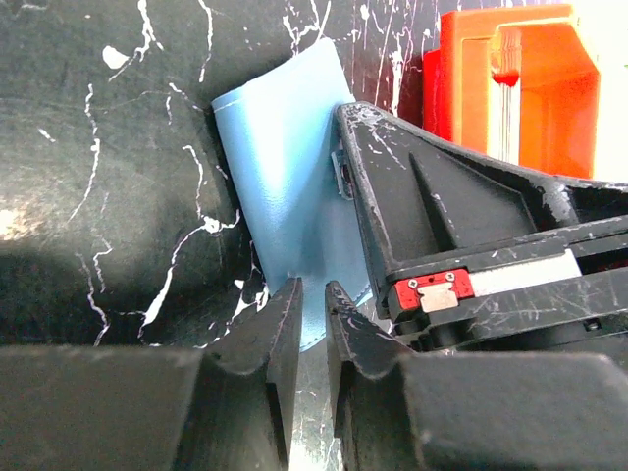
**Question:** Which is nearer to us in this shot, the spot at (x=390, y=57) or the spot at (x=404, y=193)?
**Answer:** The spot at (x=404, y=193) is in front.

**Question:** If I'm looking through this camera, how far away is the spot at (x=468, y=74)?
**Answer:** Approximately 20.7 cm.

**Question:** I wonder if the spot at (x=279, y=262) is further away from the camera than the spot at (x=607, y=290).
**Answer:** Yes.

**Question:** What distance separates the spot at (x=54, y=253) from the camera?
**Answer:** Looks like 10.0 cm.

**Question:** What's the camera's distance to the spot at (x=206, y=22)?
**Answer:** Close to 12.8 cm.

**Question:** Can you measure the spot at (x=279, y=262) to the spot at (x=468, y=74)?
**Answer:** Estimated: 15.2 cm.

